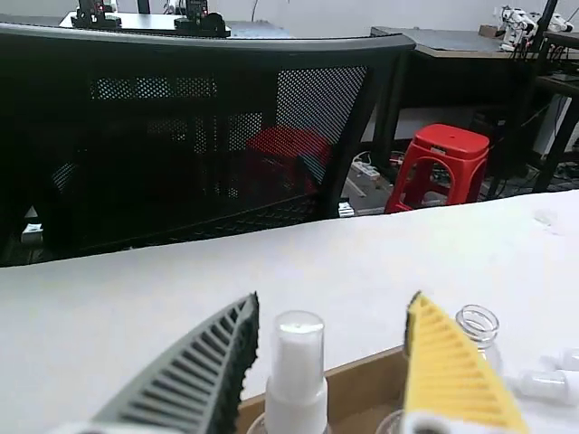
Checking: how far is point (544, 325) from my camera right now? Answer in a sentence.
The distance between the camera and point (544, 325) comes out to 355 millimetres.
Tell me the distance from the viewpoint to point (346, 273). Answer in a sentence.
The photo places point (346, 273) at a depth of 408 millimetres.
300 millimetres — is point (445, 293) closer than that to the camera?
nope
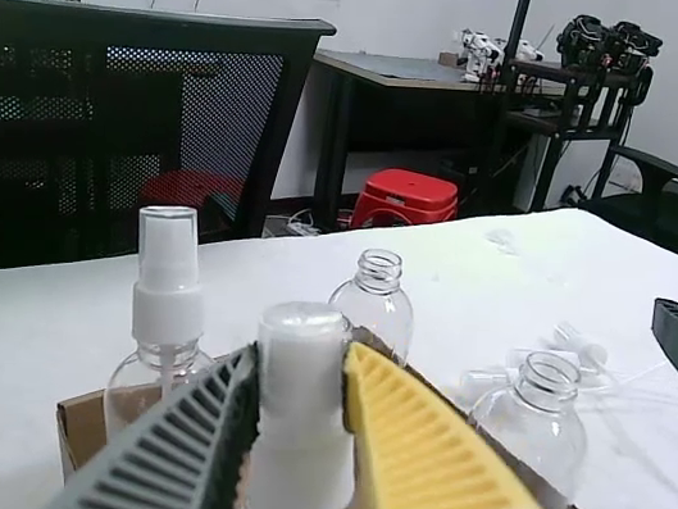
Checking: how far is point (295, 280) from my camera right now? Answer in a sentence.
The distance between the camera and point (295, 280) comes out to 497 millimetres.
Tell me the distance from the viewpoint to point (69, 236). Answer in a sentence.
The photo places point (69, 236) at a depth of 637 millimetres.
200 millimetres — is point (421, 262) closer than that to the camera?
nope
